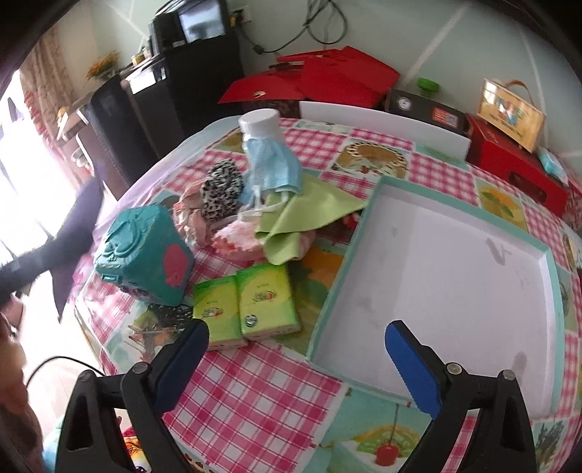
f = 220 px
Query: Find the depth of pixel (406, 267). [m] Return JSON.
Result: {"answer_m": 0.21}
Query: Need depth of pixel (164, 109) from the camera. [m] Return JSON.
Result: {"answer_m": 0.59}
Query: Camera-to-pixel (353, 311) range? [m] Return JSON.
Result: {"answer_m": 0.19}
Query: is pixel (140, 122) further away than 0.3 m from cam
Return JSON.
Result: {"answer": true}
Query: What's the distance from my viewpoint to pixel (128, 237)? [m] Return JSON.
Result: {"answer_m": 0.16}
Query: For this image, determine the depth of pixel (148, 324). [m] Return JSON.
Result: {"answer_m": 0.20}
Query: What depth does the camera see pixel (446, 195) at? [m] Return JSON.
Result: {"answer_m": 0.22}
